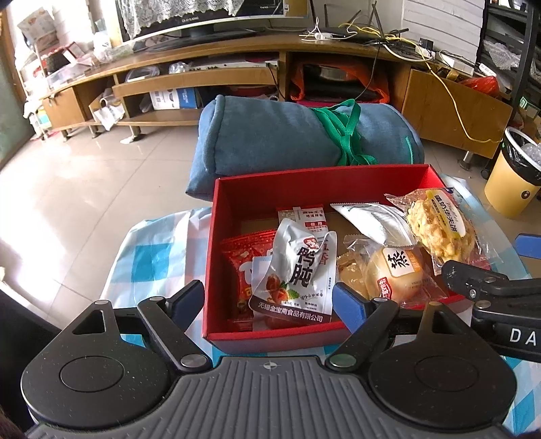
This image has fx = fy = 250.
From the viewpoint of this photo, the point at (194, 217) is 13 inches away.
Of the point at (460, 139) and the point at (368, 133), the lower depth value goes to the point at (368, 133).
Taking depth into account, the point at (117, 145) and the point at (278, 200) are 43 inches apart.
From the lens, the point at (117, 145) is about 41 inches away.
